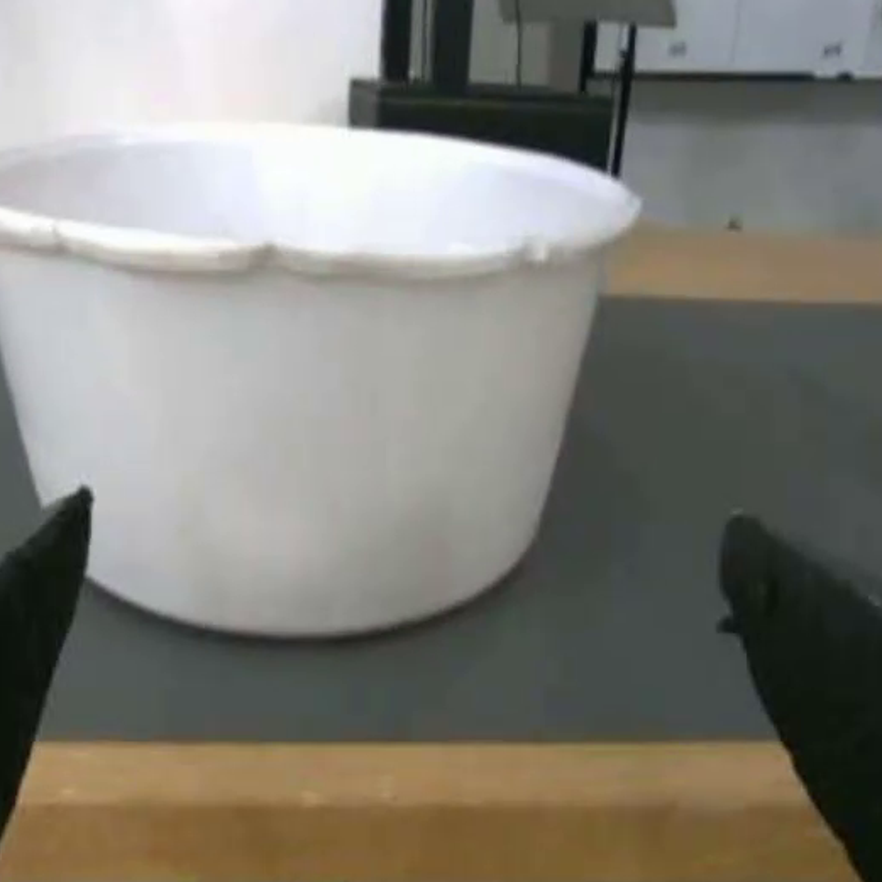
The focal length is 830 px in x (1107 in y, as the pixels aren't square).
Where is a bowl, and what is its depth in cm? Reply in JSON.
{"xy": [290, 368], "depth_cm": 21.6}
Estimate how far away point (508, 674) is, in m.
0.246
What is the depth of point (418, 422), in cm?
23.1
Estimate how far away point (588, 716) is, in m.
0.233
